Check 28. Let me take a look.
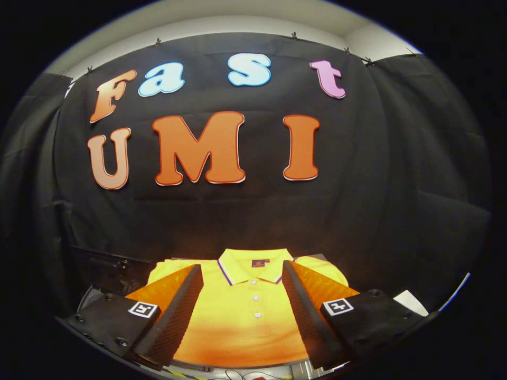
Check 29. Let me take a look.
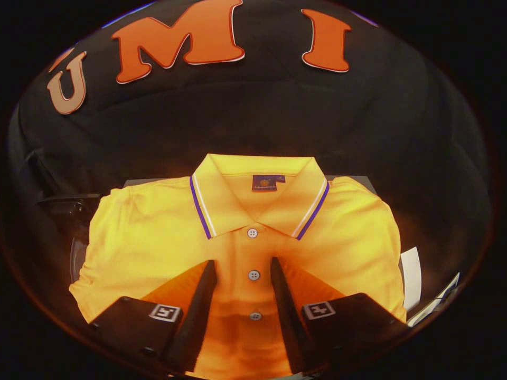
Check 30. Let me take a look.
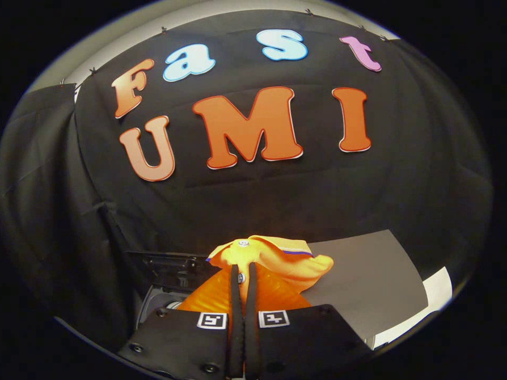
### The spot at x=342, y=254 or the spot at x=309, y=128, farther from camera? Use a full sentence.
When the spot at x=342, y=254 and the spot at x=309, y=128 are compared by camera distance, the farther is the spot at x=309, y=128.

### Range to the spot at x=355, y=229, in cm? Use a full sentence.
The spot at x=355, y=229 appears at a camera distance of 76.0 centimeters.

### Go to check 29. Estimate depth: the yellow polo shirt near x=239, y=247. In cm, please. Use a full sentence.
The range from the camera to the yellow polo shirt near x=239, y=247 is 14.7 centimeters.

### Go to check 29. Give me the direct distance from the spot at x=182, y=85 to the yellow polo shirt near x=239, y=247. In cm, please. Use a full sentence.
The actual distance between the spot at x=182, y=85 and the yellow polo shirt near x=239, y=247 is close to 49.5 centimeters.

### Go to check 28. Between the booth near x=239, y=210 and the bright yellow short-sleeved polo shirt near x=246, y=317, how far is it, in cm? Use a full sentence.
A string stretched from the bright yellow short-sleeved polo shirt near x=246, y=317 to the booth near x=239, y=210 would measure 53.0 centimeters.

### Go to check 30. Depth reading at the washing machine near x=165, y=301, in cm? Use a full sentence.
The washing machine near x=165, y=301 appears at a camera distance of 47.3 centimeters.

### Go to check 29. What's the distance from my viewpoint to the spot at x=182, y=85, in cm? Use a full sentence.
Measured from the camera, the spot at x=182, y=85 is 37.1 centimeters away.

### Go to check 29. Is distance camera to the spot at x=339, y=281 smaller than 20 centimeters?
Yes

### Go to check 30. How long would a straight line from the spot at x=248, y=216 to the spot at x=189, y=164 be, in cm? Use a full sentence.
A string stretched from the spot at x=248, y=216 to the spot at x=189, y=164 would measure 36.5 centimeters.

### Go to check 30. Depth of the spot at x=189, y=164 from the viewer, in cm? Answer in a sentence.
The camera's distance to the spot at x=189, y=164 comes out to 68.3 centimeters.

